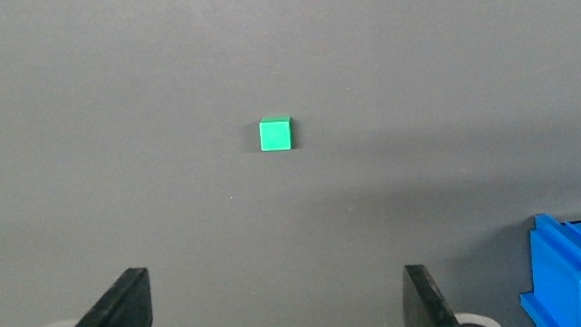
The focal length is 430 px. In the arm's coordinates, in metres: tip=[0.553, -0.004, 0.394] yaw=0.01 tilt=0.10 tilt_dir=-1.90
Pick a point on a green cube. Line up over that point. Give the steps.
Green cube: at (274, 135)
Going straight down, the gripper lands at: (307, 124)
Error right in the picture ≈ -0.039 m
Error up in the picture ≈ -0.008 m
Picture right, in the arm's axes = (cos(yaw), sin(yaw)) = (cos(0.01), sin(0.01)) = (1.000, 0.010)
Picture up, in the arm's axes = (-sin(yaw), cos(yaw)) = (-0.010, 1.000)
Move = error right · picture right + error up · picture up = -0.039 · (1.000, 0.010) + (-0.008) · (-0.010, 1.000) = (-0.039, -0.008) m
Target = tip + move = (0.553, -0.004) + (-0.039, -0.008) = (0.514, -0.012) m
Length of the move = √((-0.039)² + (-0.008)²) = 0.040 m
Lined up before moving (within 0.02 m)? 0.040 ≥ 0.02, so no
